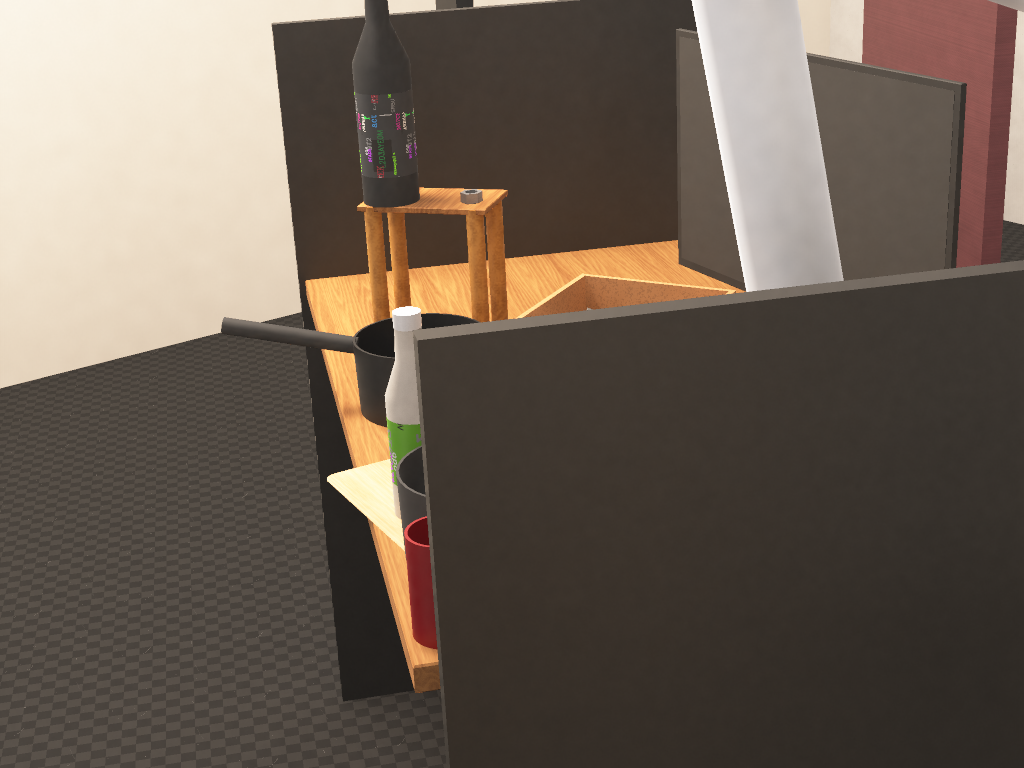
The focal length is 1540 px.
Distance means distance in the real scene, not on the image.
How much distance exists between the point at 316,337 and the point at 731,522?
0.98 m

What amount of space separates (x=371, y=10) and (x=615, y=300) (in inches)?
19.43

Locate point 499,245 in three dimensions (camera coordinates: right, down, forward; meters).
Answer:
(-0.017, -0.190, 2.118)

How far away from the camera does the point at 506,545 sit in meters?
1.03

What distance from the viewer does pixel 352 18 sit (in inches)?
93.63

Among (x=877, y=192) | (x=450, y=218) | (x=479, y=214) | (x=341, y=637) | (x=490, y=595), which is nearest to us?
(x=490, y=595)

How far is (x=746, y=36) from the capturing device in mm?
1222

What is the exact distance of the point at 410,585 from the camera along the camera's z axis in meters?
1.42

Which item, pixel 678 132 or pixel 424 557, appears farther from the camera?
pixel 678 132

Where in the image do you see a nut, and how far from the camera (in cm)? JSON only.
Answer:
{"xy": [471, 196], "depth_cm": 203.9}

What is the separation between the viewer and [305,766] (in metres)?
2.62

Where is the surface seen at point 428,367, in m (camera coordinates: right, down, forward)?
(-0.053, -0.010, 0.976)

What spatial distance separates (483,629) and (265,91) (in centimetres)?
378.0

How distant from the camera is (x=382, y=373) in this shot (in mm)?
1889

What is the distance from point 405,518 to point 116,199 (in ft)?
10.29

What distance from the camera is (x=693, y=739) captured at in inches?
44.08

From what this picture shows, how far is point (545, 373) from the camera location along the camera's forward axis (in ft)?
3.26

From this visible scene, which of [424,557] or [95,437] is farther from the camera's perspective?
[95,437]
